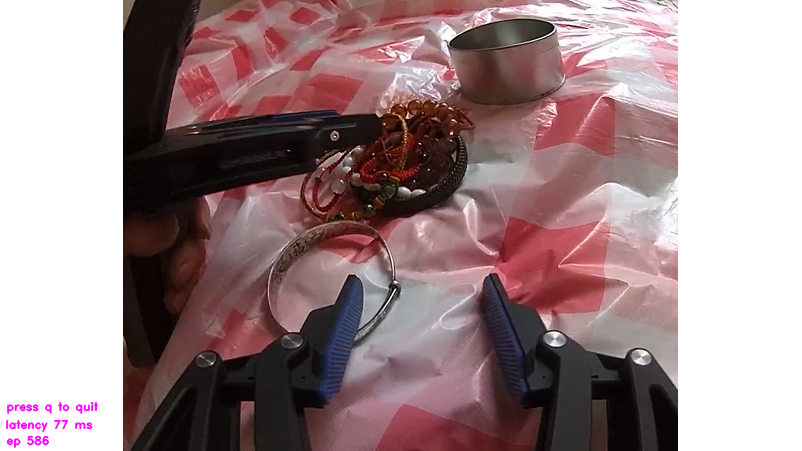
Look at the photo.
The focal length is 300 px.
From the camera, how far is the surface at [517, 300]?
11.3 cm
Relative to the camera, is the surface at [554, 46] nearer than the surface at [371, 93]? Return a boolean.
true
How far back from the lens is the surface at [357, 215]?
17.4 cm
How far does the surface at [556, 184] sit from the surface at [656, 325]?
9.3 cm
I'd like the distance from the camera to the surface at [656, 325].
8.0 cm
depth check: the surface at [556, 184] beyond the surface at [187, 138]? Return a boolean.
true
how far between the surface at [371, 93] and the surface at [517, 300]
21.5 cm
